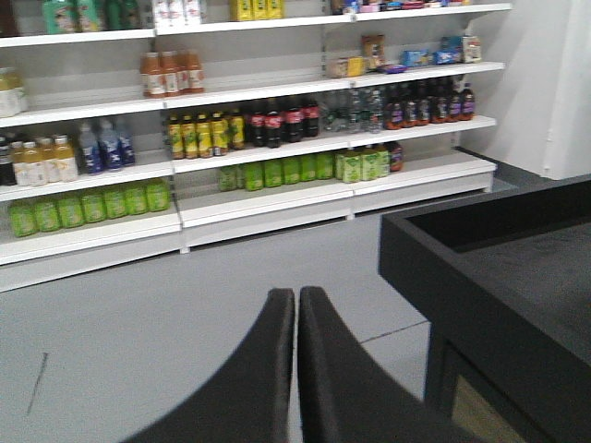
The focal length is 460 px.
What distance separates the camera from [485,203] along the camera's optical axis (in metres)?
0.71

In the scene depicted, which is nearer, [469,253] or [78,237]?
[469,253]

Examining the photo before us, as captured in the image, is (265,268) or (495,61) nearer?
(265,268)

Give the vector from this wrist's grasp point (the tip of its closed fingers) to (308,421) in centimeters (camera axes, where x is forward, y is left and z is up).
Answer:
(-3.2, -0.3, -1.1)

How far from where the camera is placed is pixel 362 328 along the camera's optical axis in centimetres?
161.2

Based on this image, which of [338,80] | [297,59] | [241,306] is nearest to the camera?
[241,306]

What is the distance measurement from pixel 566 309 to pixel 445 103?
210.2 cm

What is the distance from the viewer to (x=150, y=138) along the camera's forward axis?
236.0 centimetres

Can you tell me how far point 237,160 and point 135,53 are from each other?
69.3 cm

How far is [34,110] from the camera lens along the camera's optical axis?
2.03 m

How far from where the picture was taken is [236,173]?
2470mm

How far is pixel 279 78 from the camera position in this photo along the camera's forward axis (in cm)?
245.3

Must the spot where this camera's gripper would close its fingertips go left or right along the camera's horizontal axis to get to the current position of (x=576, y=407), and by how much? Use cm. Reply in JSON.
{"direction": "right", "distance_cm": 25.4}

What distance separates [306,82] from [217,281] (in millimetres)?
1081

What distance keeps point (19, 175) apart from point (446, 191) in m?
2.12

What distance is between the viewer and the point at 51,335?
1.68 metres

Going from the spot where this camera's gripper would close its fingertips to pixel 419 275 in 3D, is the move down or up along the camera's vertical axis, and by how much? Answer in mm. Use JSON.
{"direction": "down", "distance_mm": 62}

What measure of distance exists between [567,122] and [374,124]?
97.1 centimetres

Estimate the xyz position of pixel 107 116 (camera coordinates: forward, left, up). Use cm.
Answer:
(213.9, 86.4, 42.4)

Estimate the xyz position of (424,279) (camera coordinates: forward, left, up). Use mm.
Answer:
(612, -174, -96)

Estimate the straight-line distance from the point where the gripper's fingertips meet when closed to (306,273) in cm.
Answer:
186.6

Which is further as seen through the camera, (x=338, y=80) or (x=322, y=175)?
(x=322, y=175)

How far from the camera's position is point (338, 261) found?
2052 millimetres

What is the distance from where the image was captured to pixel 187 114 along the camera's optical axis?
87.59 inches

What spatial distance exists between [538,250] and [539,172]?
6.973ft

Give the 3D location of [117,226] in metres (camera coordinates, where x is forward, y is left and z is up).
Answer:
(2.163, 0.828, -0.089)

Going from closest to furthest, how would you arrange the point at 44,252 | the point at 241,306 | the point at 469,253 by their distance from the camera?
the point at 469,253
the point at 241,306
the point at 44,252
